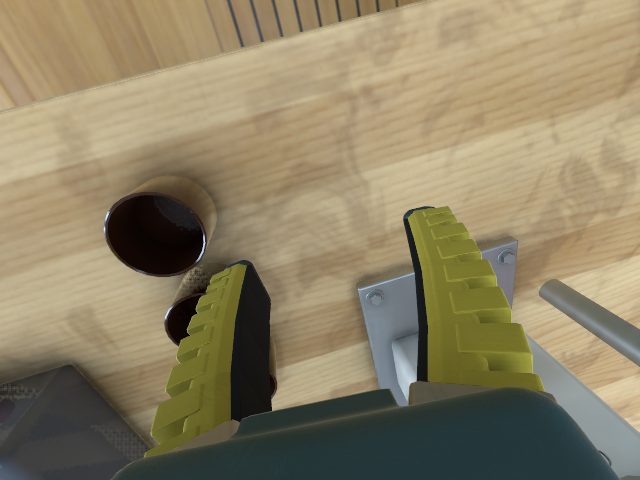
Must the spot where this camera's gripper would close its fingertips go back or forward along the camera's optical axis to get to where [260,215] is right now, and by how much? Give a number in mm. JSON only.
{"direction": "forward", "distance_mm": 90}

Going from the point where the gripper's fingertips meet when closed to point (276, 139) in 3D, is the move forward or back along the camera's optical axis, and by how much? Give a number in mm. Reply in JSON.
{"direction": "forward", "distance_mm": 68}

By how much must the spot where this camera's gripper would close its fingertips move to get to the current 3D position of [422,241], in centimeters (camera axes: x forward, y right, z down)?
(-3.5, 3.1, -1.1)

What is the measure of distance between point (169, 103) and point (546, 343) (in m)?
0.478

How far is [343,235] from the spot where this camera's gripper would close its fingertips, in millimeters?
113

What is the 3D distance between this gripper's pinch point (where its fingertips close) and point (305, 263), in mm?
118

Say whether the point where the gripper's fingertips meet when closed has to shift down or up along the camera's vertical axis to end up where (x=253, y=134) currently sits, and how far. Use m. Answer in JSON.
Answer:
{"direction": "up", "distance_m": 0.087}

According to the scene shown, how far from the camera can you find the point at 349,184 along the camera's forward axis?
0.760 feet

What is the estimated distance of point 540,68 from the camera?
0.716 ft

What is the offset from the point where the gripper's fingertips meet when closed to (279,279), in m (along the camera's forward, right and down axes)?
(0.118, -0.042, 0.023)

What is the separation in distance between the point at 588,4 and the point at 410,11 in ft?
0.440

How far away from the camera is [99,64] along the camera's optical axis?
88.5 cm

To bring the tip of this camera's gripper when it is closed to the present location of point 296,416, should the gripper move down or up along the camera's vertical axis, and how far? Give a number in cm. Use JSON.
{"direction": "down", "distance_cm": 2.1}

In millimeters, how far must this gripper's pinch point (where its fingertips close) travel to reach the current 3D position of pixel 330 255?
117

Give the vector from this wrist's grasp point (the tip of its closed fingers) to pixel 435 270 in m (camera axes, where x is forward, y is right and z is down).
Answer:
(-0.052, 0.029, -0.003)

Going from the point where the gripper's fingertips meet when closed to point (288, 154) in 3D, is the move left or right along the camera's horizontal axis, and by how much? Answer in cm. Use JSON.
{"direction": "left", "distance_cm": 2.9}

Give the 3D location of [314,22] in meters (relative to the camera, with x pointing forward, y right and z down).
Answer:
(0.932, -0.018, -0.704)

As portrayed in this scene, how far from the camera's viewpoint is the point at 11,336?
9.37 inches

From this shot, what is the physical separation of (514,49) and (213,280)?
258 millimetres

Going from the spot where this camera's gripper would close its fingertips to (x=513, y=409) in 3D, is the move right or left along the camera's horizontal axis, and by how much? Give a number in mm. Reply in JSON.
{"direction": "right", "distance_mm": 21}
